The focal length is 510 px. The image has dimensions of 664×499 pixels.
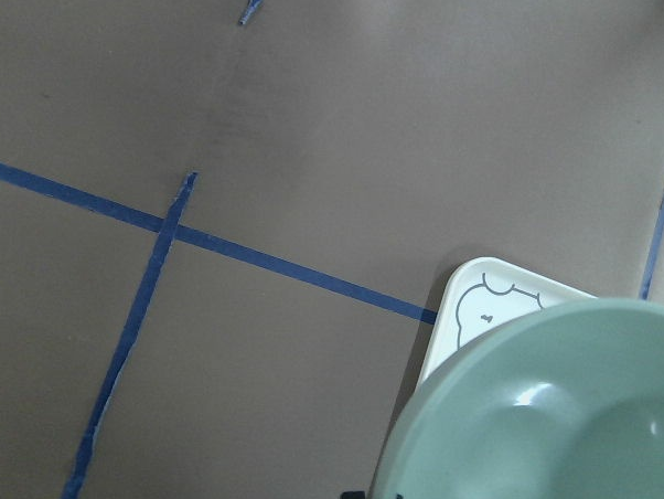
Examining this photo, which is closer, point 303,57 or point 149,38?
point 149,38

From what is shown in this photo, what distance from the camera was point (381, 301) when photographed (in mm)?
380

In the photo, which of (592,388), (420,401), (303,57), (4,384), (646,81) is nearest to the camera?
(420,401)

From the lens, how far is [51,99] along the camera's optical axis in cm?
31.6

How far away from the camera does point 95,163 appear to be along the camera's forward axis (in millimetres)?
324

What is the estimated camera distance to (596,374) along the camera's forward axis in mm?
196

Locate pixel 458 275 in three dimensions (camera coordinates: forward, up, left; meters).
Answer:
(0.385, -0.019, -0.095)

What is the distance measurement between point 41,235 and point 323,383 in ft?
0.682

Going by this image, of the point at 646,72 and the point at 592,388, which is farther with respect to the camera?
the point at 646,72

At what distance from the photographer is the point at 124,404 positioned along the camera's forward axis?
328mm

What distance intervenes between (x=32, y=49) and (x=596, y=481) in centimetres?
37.4

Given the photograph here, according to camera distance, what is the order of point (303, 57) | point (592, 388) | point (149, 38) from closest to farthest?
point (592, 388), point (149, 38), point (303, 57)

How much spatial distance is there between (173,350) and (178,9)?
0.225 metres

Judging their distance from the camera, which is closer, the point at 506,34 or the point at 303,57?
the point at 303,57

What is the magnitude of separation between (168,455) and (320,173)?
21.5 cm

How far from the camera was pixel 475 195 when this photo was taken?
40.5cm

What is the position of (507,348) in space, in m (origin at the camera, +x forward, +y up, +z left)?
(0.188, -0.036, -0.065)

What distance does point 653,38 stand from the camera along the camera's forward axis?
46.2cm

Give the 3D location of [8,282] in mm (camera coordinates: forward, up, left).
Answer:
(310, -20, 195)

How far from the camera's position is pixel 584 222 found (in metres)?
0.437

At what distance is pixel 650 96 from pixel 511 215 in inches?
7.34

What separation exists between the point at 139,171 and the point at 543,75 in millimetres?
328

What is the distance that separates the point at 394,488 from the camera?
6.23 inches
